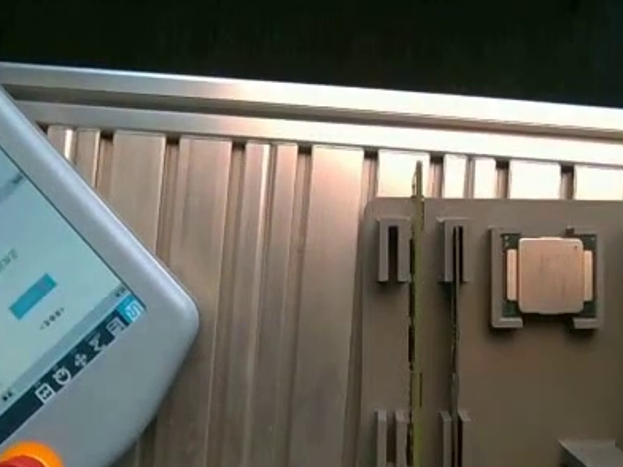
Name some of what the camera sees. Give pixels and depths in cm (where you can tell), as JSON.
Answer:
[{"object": "grey plastic holder tray", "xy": [545, 404], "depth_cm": 34.5}, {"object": "thin green circuit-board ram stick", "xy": [415, 343]}]

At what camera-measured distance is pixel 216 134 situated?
1.266 ft

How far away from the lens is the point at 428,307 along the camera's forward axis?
357mm

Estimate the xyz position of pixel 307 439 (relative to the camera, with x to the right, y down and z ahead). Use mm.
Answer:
(-2, 120, 363)

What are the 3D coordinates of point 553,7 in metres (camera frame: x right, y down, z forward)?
(0.487, -0.457, 1.221)

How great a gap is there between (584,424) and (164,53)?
3.695 feet

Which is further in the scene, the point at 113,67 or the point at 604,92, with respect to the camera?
the point at 113,67

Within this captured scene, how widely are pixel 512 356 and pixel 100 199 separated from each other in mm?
246

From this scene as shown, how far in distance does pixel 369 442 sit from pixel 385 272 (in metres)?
0.10

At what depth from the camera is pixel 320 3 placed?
1.26 meters

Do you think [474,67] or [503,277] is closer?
[503,277]

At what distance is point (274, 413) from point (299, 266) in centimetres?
8.8

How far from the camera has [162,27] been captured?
1277mm

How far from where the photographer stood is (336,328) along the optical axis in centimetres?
36.8

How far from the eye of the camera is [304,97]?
383 mm

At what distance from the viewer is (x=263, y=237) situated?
1.243 ft

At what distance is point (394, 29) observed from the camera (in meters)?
1.24

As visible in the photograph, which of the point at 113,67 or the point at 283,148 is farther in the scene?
the point at 113,67
